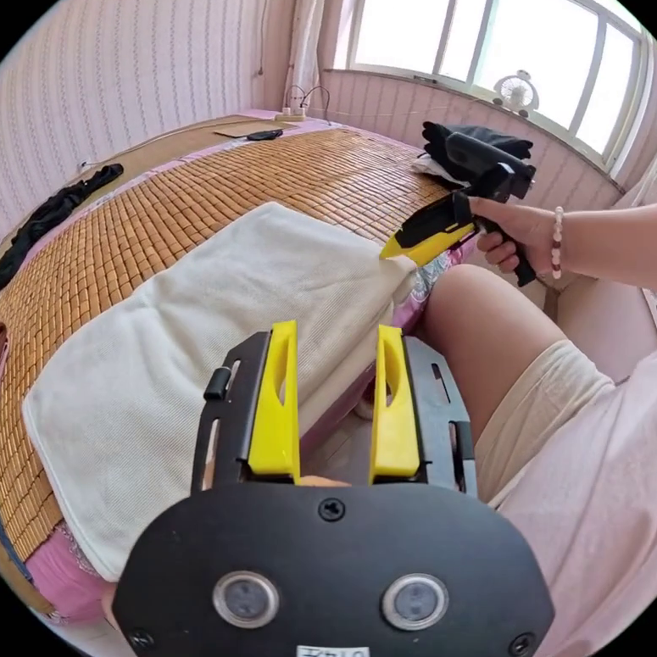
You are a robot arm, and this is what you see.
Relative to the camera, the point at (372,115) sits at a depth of 1412 millimetres.
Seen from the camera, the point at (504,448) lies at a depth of 188 millimetres.
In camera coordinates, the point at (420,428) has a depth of 71 millimetres.
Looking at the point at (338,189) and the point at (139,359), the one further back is the point at (338,189).
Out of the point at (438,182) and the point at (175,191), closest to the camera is the point at (175,191).
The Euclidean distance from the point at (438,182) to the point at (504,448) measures 850 millimetres.
